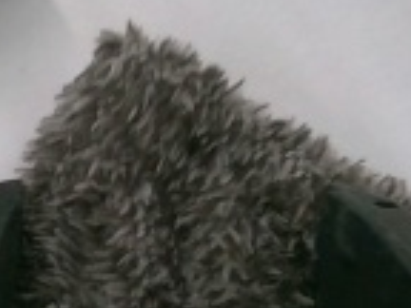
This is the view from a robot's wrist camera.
Q1. How far is the surface at (x=389, y=98) from me, looking through this camera?
A1. 5.6 in

Q2. Please compute the straight-line distance between the surface at (x=95, y=223) and the surface at (x=389, y=98).
A2. 3.2 in

Q3. For the surface at (x=172, y=138) and the surface at (x=286, y=18), whose distance to the camera is larger?
A3. The surface at (x=286, y=18)

Q4. Depth of the surface at (x=84, y=272) from the viewer?
A4. 3.3 in

Q5. Please report the distance between the lens and the surface at (x=258, y=152).
A5. 4.0 in

